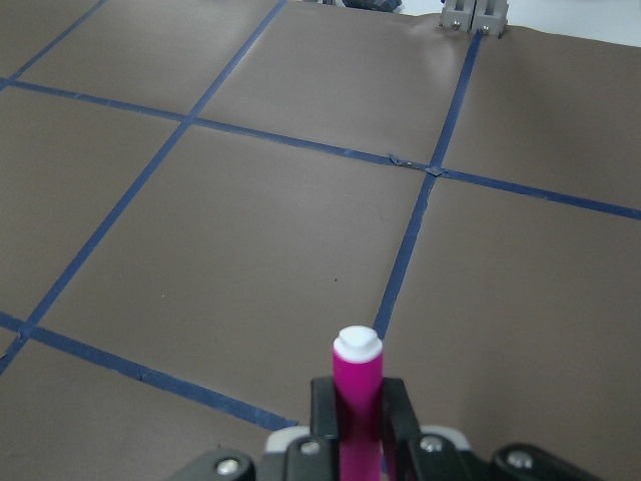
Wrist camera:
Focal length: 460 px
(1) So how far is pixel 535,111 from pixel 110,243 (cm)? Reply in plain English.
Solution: The straight-line distance between pixel 535,111 and pixel 110,243 is 40.0 cm.
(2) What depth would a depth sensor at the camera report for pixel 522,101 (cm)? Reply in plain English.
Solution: From the viewpoint of this photo, pixel 522,101 is 44.9 cm away.
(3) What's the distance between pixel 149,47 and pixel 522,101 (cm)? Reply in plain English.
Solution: A string stretched from pixel 149,47 to pixel 522,101 would measure 41.9 cm.
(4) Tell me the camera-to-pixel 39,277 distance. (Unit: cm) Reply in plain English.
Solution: In this image, the depth of pixel 39,277 is roughly 36.5 cm.
